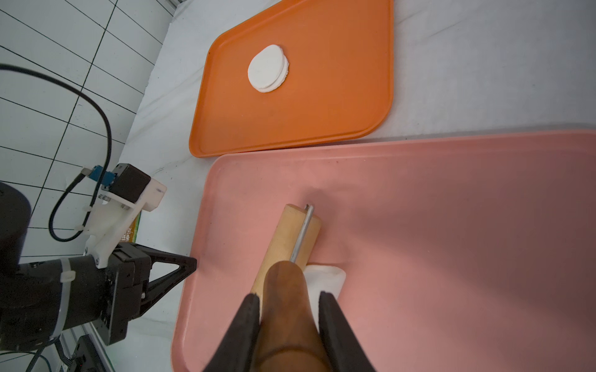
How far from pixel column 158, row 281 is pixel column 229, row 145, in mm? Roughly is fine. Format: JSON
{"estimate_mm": 183}
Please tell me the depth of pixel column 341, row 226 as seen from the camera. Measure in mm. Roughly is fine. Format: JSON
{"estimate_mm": 203}
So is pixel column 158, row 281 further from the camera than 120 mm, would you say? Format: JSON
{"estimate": true}
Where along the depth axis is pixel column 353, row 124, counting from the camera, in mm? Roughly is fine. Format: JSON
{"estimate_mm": 221}
